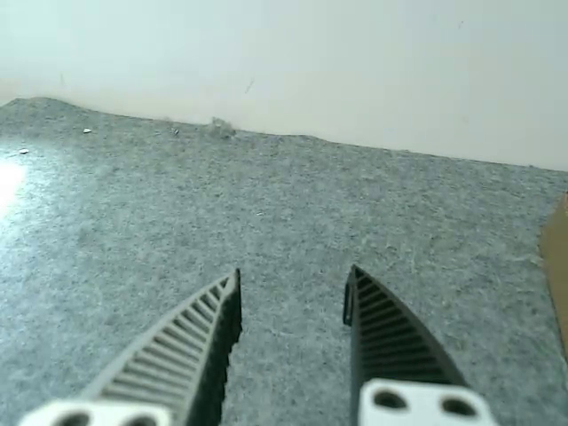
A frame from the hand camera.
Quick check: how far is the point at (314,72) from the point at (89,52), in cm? 26.2
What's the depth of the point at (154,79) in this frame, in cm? 46.3
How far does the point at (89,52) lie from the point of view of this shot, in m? 0.461
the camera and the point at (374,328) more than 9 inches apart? No
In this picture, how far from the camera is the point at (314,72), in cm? 41.6
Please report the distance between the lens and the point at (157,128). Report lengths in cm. 46.9
